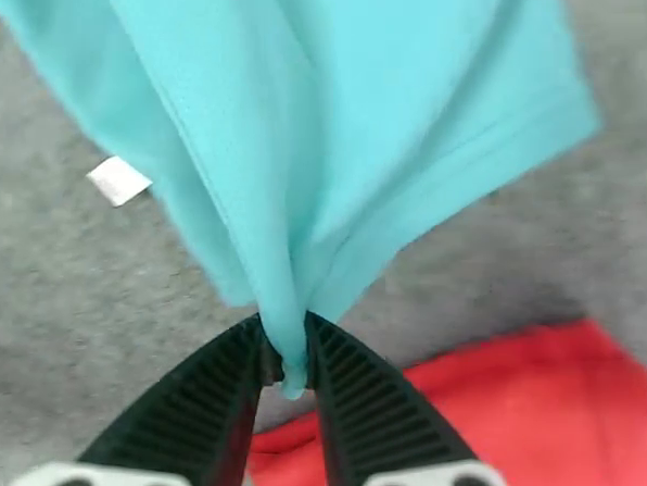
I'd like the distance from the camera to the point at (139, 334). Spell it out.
twenty centimetres

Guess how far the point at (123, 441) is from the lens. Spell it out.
eight centimetres

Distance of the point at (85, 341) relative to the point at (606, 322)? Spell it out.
twenty-two centimetres

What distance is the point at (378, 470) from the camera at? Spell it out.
eight centimetres

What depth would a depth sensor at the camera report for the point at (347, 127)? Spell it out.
sixteen centimetres

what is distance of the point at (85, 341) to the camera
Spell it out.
nineteen centimetres

